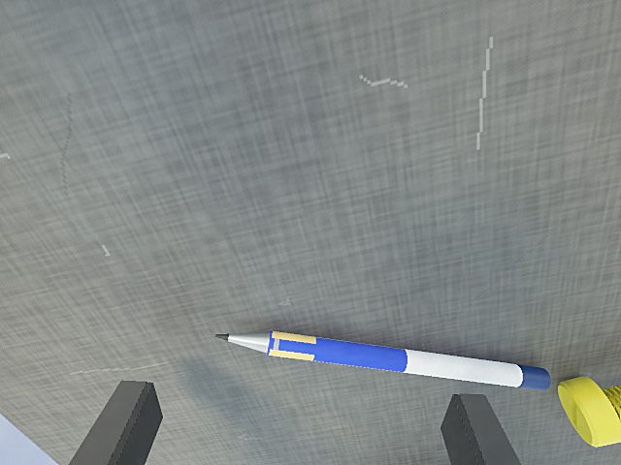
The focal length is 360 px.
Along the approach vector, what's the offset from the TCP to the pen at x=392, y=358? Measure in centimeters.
1.4 centimeters
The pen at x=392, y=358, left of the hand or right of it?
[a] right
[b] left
a
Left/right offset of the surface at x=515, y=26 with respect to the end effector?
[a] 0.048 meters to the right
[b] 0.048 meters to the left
a
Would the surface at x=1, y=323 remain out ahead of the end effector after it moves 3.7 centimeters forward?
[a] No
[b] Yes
a
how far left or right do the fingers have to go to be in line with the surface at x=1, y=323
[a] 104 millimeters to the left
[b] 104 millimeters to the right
a
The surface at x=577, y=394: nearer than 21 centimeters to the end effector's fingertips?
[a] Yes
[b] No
a
